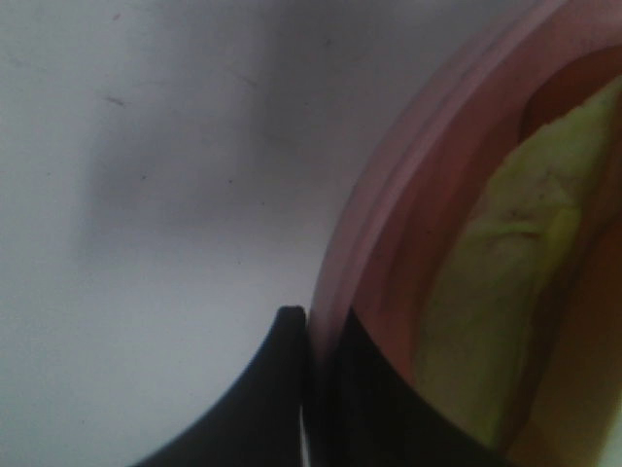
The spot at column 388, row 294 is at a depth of 0.13 m.
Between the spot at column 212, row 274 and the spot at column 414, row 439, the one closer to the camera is the spot at column 414, row 439.
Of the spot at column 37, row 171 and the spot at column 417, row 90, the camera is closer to the spot at column 37, row 171.
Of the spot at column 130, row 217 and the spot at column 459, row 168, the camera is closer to the spot at column 459, row 168.
